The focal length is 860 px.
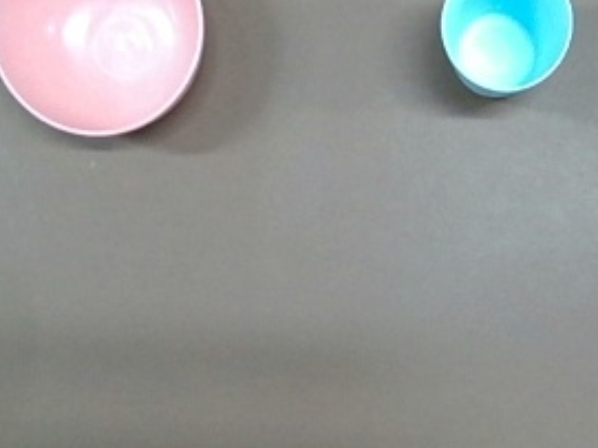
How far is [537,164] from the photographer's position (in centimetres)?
56.7

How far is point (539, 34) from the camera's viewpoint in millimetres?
540

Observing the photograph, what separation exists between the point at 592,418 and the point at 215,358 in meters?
0.26

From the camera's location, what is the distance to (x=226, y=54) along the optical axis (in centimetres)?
59.8

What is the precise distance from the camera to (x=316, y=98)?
1.930ft

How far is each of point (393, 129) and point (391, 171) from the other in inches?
1.09

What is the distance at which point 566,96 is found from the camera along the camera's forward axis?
0.56 metres

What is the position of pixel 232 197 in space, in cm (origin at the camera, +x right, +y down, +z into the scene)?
(-4.3, -1.7, 59.5)

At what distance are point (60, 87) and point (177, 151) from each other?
0.270 feet

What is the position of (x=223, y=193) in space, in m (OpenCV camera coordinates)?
(-0.049, -0.019, 0.596)

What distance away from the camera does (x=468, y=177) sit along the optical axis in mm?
573

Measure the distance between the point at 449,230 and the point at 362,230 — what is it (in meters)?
0.06

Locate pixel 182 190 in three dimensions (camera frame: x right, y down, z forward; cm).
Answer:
(-7.7, -2.1, 60.0)

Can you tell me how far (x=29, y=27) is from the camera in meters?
0.58

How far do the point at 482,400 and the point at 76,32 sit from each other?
36.0 centimetres

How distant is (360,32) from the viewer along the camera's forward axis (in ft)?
1.92

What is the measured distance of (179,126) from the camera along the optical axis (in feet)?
1.97

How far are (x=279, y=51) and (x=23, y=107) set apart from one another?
17.8 cm
